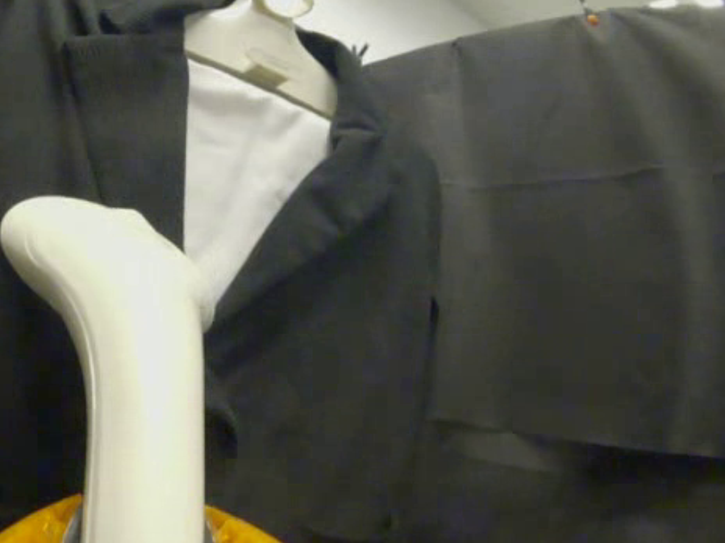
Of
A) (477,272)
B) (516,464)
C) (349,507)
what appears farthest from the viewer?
(477,272)

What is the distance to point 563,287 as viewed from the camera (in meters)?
0.64

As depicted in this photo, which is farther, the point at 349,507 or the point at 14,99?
the point at 349,507

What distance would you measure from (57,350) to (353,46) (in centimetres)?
134.9

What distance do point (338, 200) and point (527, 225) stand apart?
0.47 metres

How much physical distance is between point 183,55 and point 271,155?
0.301 feet

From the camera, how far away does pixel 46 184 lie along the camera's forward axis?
0.20m

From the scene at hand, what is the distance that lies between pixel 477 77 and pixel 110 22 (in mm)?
750

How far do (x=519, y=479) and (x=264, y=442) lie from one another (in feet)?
1.50

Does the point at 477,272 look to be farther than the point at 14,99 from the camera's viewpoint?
Yes

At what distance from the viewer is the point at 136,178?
23.2 cm

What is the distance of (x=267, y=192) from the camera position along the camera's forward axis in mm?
299

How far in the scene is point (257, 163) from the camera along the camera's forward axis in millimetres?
299

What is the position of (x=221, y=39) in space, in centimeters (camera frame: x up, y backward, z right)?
(19.2, -31.6, -8.3)

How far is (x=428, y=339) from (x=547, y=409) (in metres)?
0.32

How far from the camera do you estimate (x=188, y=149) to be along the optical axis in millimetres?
266

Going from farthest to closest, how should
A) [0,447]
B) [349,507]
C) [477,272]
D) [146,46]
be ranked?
[477,272] > [349,507] > [146,46] > [0,447]

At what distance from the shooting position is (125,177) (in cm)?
22.9

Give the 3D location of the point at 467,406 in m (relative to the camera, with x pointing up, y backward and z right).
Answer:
(-0.199, -0.658, 0.156)

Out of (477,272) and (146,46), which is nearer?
(146,46)

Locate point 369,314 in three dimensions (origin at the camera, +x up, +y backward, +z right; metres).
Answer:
(-0.031, -0.329, 0.005)

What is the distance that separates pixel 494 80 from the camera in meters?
0.82

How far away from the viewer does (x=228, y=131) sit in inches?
11.40
